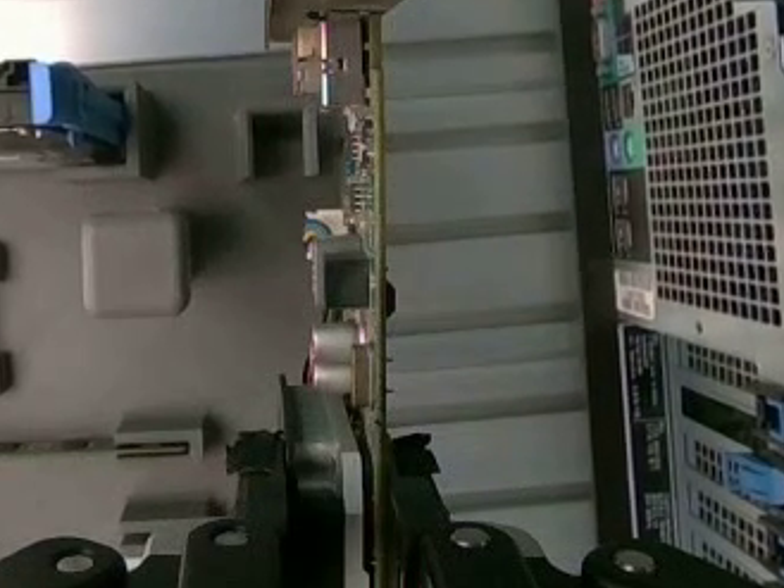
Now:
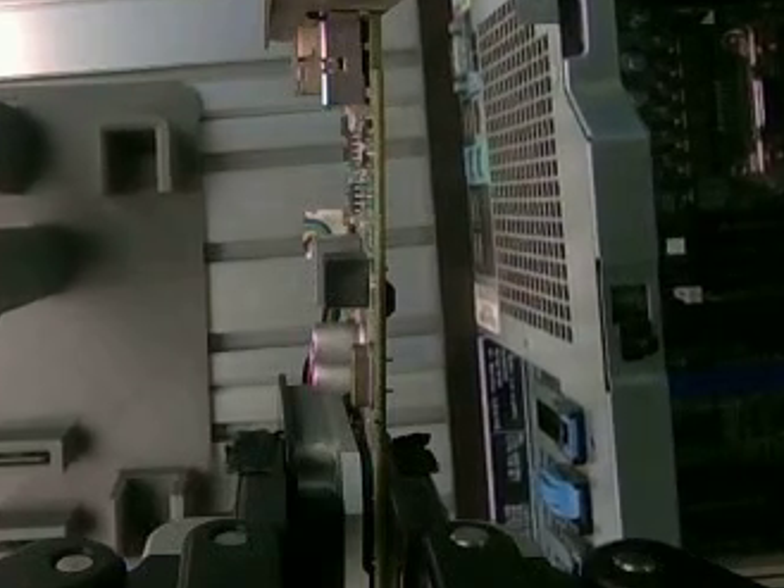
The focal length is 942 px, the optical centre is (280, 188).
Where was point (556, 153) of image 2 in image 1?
[764, 133]
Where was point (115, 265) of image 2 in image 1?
[247, 252]
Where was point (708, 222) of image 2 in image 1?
out of view
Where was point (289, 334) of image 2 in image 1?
[422, 322]
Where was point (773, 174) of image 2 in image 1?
out of view
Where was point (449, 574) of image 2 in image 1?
on the gripper
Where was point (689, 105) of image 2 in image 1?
out of view
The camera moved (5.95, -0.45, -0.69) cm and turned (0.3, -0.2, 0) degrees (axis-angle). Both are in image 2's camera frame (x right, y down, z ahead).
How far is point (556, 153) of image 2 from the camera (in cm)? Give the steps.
Match in image 1: (764, 133)
Lens distortion: small
Corrected for the turn = (764, 133) rotated by (-0.3, 0.2, 0) degrees = (768, 138)
Shift in x = 768 - 556 = 212 px
Pixels from centre = 768 - 280 = 488 px
Depth = (focal length * move right - pixels from centre * move ahead) / shift = (942 * 5.95 - 488 * (-0.69)) / 212 = (5604.9 - (-336.72)) / 212 = 5941.62 / 212 = 28.0 cm
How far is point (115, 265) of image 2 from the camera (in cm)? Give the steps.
Match in image 1: (247, 252)
Lens distortion: small
Corrected for the turn = (247, 252) rotated by (-0.3, 0.2, 0) degrees = (250, 257)
Shift in x = 250 - 115 = 135 px
Pixels from centre = 250 - 280 = -30 px
Depth = (focal length * move right - pixels from centre * move ahead) / shift = (942 * 5.95 - (-30) * (-0.69)) / 135 = (5604.9 - 20.7) / 135 = 5584.2 / 135 = 41.4 cm
